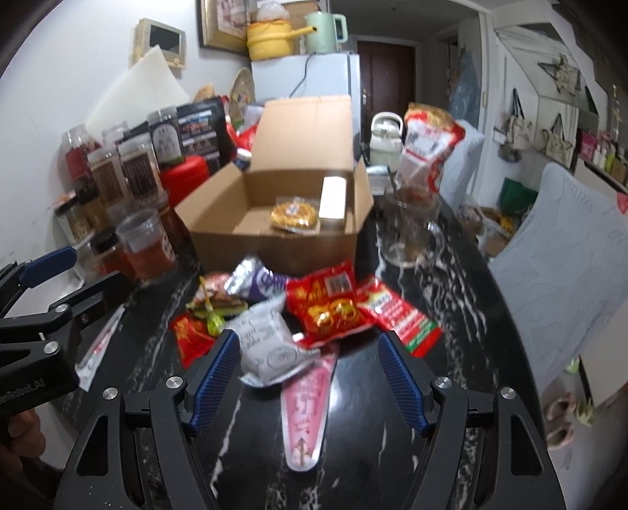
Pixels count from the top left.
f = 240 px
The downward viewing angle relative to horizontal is 39°.
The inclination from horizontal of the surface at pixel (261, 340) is 22°.
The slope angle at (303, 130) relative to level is 36°.
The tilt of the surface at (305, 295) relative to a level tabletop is 40°.
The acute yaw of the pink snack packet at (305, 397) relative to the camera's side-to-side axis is 80°.
